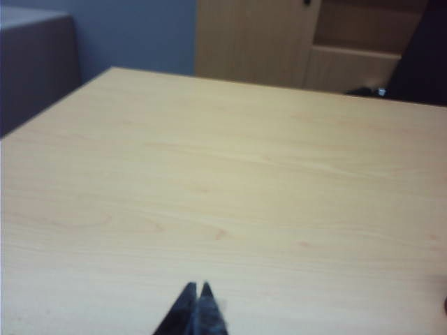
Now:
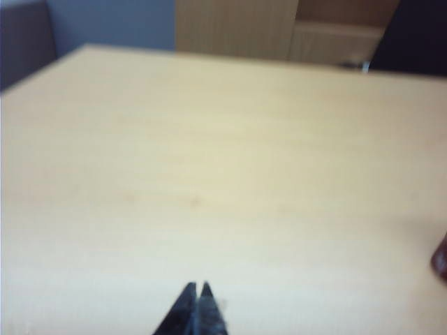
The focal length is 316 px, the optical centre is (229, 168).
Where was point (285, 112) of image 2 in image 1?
[302, 141]
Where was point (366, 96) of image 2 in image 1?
[382, 126]
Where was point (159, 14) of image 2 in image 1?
[179, 32]
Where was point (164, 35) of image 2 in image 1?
[183, 52]
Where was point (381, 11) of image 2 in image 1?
[398, 36]
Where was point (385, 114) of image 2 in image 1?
[402, 145]
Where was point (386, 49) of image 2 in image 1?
[403, 74]
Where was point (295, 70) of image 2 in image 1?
[311, 96]
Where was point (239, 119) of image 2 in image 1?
[257, 147]
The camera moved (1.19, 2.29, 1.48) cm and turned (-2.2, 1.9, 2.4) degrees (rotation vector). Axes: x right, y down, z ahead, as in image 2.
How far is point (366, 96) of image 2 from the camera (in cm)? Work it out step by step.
In image 1: (382, 126)
Lens distortion: small
Without the rotation = (382, 126) rotated by (2.2, -1.9, -2.4) degrees = (368, 108)
Disparity in y = 108 - 96 = 12 px
Pixels from centre = 108 - 168 = -60 px
Depth = (focal length * move down - pixels from centre * move ahead) / disparity = (316 * 2.29 - (-60) * 1.48) / 12 = (723.64 - (-88.8)) / 12 = 812.44 / 12 = 67.7 cm
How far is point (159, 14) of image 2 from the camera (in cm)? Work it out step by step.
In image 1: (179, 32)
Lens distortion: small
Without the rotation = (179, 32) rotated by (2.2, -1.9, -2.4) degrees = (161, 19)
Disparity in y = 19 - 14 = 5 px, too small to triangulate
Depth: about 189.8 cm
